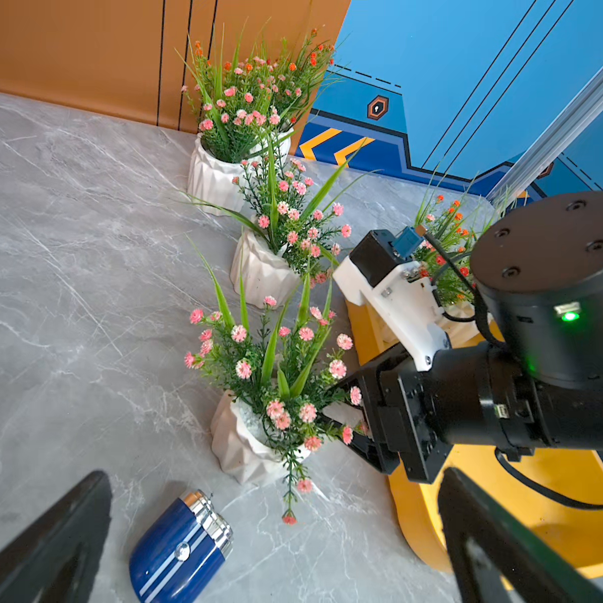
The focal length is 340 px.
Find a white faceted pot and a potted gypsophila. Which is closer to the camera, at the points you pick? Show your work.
White faceted pot: pixel (272, 279), depth ≈ 39.1 cm
Potted gypsophila: pixel (272, 373), depth ≈ 26.8 cm
Comparison: 26.8 < 39.1
Closer to the camera: potted gypsophila
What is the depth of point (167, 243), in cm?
44.2
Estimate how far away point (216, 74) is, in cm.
40.3
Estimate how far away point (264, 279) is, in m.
0.392
